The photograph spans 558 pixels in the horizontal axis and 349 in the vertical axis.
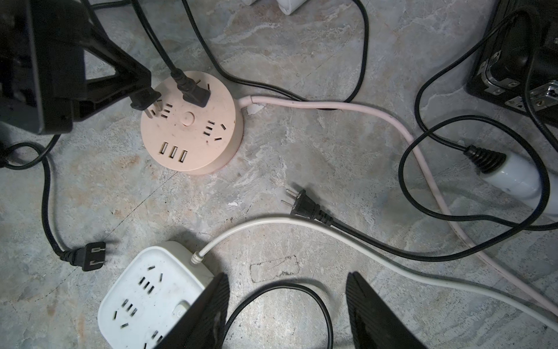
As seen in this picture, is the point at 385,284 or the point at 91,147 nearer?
the point at 385,284

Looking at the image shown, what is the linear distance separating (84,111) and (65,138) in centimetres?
18.4

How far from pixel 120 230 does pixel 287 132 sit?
0.229 meters

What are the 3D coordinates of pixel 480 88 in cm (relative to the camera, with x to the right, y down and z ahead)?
(21.6, -8.6, 21.4)

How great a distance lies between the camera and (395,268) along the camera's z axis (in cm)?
21.1

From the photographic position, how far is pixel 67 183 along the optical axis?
0.803 feet

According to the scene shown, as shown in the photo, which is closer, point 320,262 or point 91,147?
point 320,262

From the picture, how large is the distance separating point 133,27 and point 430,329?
50.0cm

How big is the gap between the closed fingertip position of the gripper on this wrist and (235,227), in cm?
13.4

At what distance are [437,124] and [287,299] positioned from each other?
252 millimetres

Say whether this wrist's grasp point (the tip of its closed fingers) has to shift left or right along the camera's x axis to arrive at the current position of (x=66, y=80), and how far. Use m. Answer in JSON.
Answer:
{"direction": "left", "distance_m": 0.116}

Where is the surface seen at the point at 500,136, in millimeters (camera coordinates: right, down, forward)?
(250, -39, 226)

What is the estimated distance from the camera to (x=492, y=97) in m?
0.217

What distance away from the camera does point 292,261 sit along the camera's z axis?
22.1 cm

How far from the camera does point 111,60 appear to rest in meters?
0.157

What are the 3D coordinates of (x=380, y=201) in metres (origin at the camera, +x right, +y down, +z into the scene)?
(0.111, 0.031, 0.225)

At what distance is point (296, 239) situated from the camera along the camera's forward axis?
0.224m

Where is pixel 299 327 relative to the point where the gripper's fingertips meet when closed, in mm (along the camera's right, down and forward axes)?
(17, 105, 117)

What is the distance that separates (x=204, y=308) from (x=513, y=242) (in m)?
0.313

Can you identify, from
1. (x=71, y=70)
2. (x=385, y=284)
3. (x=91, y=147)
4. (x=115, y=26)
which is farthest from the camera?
(x=115, y=26)

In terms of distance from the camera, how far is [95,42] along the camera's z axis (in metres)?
0.135

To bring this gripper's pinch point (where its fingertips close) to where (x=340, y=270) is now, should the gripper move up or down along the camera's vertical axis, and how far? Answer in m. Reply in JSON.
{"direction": "down", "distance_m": 0.051}

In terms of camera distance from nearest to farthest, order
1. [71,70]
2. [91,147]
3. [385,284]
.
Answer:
[71,70]
[385,284]
[91,147]

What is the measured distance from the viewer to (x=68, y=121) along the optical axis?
0.355 feet

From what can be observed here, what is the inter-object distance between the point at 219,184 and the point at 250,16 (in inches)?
8.38

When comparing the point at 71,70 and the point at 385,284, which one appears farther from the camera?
the point at 385,284

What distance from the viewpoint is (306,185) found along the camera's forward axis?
0.231m
